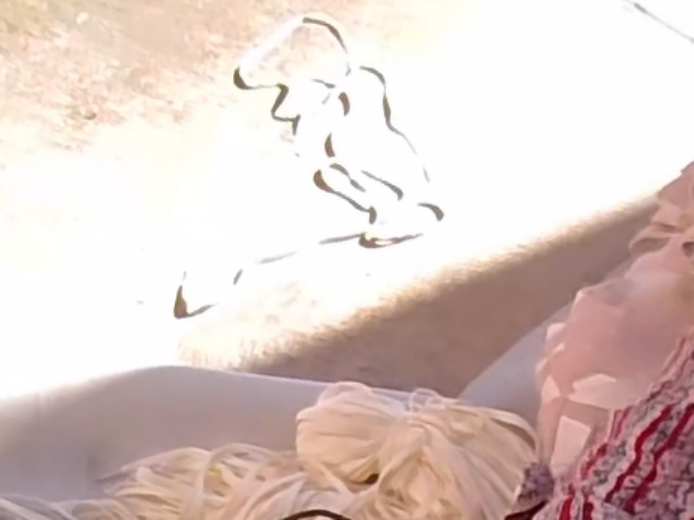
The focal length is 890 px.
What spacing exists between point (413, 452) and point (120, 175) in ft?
1.898

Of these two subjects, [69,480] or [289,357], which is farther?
[289,357]

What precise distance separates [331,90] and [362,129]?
0.096 metres

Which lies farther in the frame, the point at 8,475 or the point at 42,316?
the point at 42,316

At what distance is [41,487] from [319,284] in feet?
1.214

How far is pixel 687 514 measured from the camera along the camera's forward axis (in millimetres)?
245

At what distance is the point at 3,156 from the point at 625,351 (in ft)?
2.670

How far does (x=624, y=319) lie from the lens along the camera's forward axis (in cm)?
75.2

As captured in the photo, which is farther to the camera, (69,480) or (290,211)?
(290,211)

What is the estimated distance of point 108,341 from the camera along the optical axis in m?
0.934

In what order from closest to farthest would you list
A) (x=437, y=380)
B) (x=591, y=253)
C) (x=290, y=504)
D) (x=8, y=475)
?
(x=290, y=504), (x=8, y=475), (x=437, y=380), (x=591, y=253)

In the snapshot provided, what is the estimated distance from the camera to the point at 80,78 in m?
1.287

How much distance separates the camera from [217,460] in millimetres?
749

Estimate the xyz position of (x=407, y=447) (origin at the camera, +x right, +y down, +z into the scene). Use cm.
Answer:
(4.8, 15.1, 71.6)

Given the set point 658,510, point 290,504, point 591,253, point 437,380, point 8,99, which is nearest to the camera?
point 658,510

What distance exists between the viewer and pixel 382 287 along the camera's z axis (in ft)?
3.305

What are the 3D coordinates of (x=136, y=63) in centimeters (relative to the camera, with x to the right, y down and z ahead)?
(-31.6, -29.5, 132.1)

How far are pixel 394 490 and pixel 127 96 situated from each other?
76.1 centimetres

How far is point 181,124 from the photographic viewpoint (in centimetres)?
119.7

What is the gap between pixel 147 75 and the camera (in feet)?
4.227

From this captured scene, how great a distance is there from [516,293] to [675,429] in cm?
77.1

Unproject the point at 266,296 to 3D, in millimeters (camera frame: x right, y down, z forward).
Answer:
(-89, 40, 974)

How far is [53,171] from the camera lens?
111.9cm
